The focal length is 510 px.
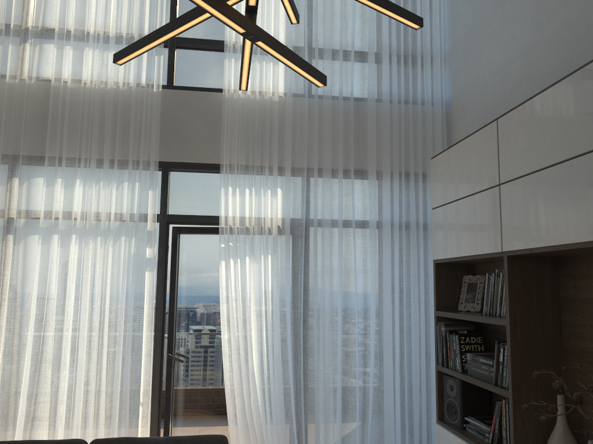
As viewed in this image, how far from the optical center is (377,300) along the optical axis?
4247mm

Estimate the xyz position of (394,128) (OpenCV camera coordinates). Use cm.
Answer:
(83, -79, 434)

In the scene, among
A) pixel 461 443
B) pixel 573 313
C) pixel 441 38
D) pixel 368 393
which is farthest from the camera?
pixel 441 38

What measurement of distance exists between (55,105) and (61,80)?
21 centimetres

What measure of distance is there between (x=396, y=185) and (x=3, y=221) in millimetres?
3065

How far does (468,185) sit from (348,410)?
76.9 inches

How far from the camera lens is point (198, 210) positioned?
4.32 meters

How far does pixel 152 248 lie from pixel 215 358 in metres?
1.10

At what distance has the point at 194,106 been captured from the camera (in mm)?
4285

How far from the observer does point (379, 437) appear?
409cm

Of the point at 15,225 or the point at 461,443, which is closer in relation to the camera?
the point at 461,443

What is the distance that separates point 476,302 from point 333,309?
1079mm

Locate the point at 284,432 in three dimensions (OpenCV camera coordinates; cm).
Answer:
(-9, 157, 382)

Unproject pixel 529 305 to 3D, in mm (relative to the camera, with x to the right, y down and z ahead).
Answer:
(1303, 469, 2879)

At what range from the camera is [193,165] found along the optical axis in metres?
4.28

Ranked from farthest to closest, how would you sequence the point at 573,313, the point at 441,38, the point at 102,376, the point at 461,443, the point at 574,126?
the point at 441,38 > the point at 102,376 > the point at 461,443 > the point at 573,313 > the point at 574,126

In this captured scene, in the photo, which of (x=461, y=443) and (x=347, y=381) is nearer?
(x=461, y=443)

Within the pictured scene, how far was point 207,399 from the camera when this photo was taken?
427cm

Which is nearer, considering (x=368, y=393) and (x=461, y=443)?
(x=461, y=443)

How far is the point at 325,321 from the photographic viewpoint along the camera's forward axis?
404 cm

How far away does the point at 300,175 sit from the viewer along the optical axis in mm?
4120

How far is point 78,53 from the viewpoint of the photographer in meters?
4.02

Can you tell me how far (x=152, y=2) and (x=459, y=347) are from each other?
3532mm
